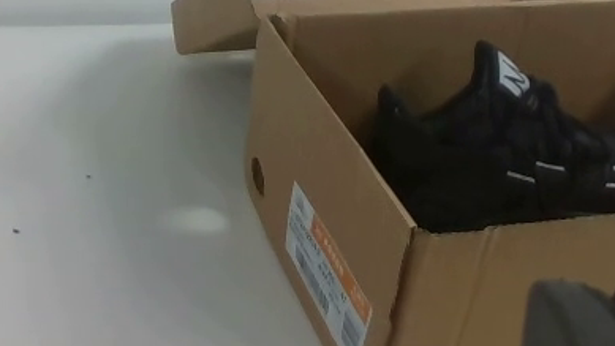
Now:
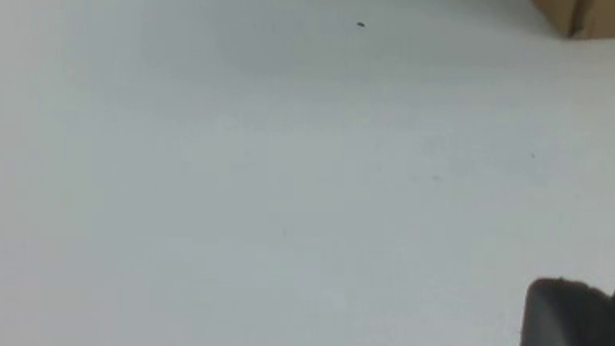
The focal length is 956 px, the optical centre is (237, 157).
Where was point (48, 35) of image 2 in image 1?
out of view
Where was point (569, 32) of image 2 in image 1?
out of view
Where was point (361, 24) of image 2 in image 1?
out of view
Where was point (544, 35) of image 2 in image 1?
out of view
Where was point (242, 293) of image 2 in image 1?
out of view
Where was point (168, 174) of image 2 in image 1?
out of view
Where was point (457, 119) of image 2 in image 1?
out of view
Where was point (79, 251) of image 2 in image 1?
out of view
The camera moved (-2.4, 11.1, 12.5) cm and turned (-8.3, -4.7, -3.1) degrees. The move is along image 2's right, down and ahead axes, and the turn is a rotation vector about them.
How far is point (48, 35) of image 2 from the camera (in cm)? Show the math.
Same point in image 1: out of view, so can't triangulate
Depth by eye: about 33.4 cm
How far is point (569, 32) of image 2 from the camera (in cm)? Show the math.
Same point in image 1: out of view, so can't triangulate
Depth by eye: about 35.5 cm
